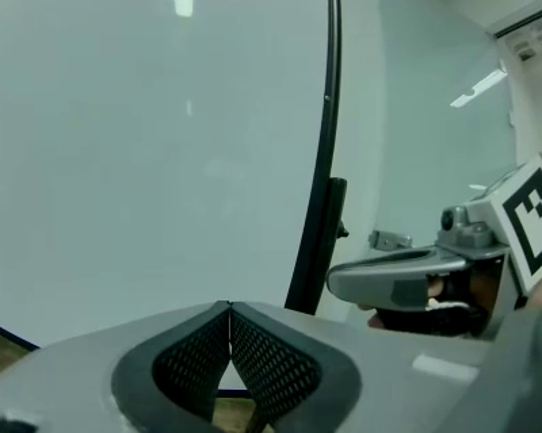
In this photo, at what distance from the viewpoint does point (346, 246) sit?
0.880m

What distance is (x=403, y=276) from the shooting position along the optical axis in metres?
0.133

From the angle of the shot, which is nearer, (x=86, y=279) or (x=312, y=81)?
(x=86, y=279)

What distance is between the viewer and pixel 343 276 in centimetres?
15.3

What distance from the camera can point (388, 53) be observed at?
2.602 ft

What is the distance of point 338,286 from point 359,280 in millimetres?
17

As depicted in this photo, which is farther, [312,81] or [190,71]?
[312,81]

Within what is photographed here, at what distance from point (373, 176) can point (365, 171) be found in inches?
1.78

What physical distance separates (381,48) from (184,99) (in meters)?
0.974

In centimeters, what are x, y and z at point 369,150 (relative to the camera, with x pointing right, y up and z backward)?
(42.6, 27.3, -83.5)

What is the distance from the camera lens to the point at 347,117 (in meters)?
0.798

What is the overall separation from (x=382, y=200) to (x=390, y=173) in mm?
121

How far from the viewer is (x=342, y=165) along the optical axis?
82.3 centimetres

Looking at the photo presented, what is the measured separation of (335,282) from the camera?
0.155 metres

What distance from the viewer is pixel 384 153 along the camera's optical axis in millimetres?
857

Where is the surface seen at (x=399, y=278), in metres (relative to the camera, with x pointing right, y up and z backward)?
(0.089, -0.043, -0.133)

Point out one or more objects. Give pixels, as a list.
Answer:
- board (107,133)

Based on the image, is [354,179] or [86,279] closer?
[86,279]
